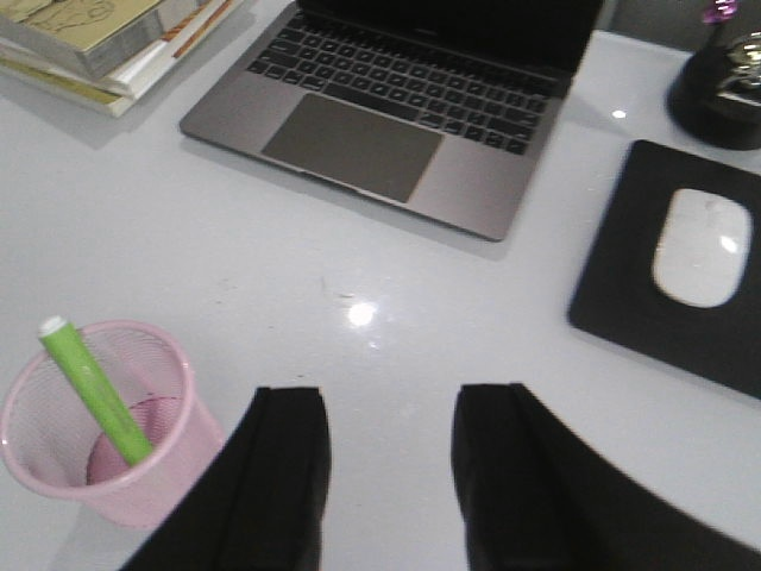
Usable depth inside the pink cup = 0.09 m
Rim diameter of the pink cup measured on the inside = 0.08 m
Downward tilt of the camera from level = 58 deg
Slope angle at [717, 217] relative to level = 5 deg
